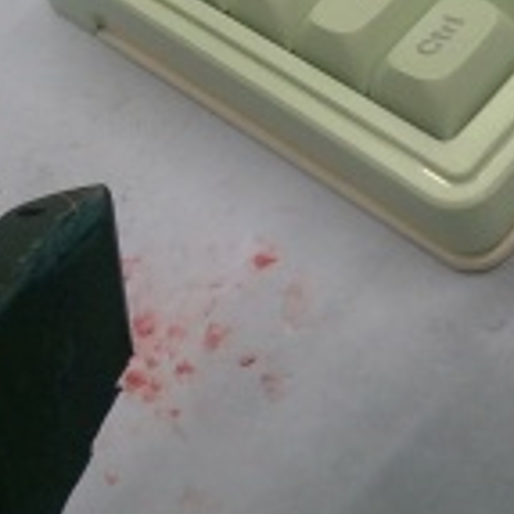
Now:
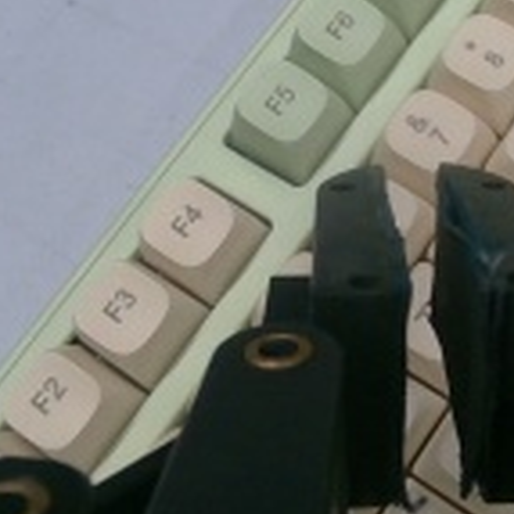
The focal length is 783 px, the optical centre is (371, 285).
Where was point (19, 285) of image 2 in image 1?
out of view
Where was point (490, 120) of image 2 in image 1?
out of view
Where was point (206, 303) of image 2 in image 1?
out of view
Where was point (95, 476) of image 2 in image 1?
out of view
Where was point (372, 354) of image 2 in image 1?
on the gripper
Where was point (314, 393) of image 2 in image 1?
on the gripper
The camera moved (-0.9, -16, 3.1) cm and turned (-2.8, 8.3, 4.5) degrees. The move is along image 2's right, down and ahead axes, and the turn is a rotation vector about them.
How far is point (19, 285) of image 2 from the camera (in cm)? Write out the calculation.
In image 1: out of view, so can't triangulate
Estimated depth ≈ 18.7 cm
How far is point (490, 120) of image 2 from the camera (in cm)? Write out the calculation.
In image 1: out of view, so can't triangulate
Estimated depth ≈ 14.3 cm
